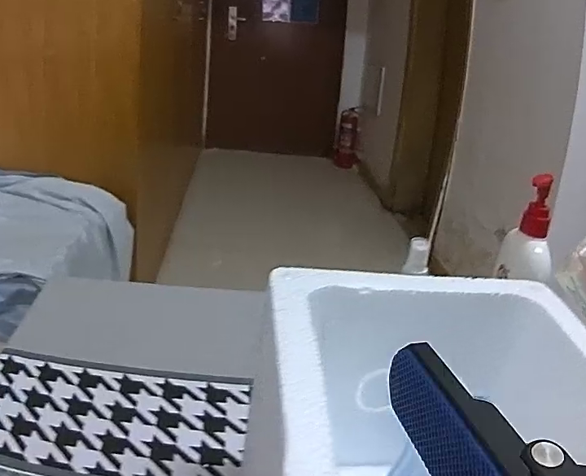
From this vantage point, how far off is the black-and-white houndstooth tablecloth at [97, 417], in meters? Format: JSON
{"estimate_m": 0.35}
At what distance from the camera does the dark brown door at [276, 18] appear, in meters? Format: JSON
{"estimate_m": 3.54}
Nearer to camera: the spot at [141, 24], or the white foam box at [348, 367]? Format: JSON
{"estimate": "white foam box at [348, 367]"}
